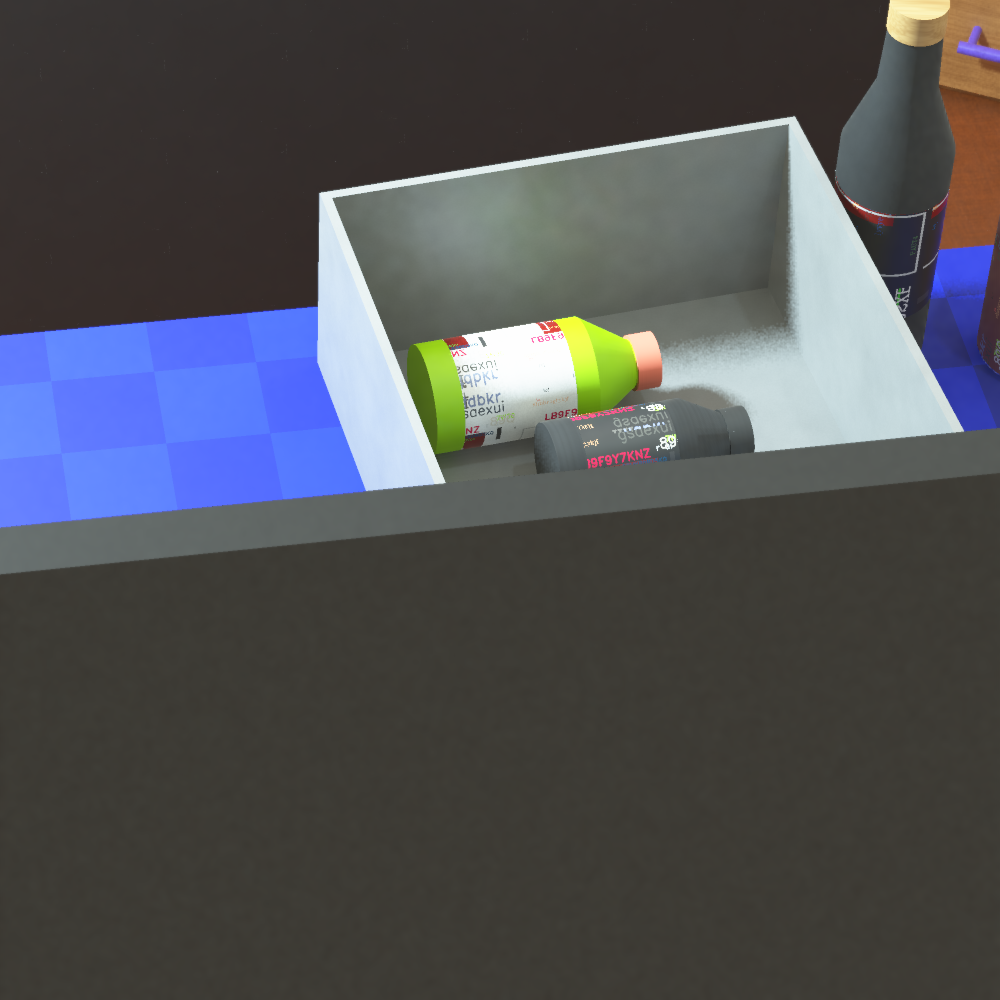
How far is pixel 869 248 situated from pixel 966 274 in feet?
0.46

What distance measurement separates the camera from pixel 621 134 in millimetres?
2468

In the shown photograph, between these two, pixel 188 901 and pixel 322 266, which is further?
pixel 322 266

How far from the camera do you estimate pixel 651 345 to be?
1966 mm

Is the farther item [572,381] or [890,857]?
[572,381]

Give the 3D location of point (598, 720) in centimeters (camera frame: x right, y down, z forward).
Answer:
(3.3, 7.4, 125.7)

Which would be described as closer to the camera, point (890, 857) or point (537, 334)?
point (890, 857)

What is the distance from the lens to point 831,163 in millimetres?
2521

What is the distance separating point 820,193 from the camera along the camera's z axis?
1954mm

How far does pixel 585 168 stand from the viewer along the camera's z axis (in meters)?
1.96

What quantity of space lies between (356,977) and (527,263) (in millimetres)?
731

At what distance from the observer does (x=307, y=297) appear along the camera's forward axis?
252.1 centimetres

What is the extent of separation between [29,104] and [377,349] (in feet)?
1.91

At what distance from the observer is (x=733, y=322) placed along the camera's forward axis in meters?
2.05

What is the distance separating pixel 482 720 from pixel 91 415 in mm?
770

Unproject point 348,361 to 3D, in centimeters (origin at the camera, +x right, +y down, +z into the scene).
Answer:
(-7.8, -7.1, 193.3)

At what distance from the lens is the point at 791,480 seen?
3.931 ft
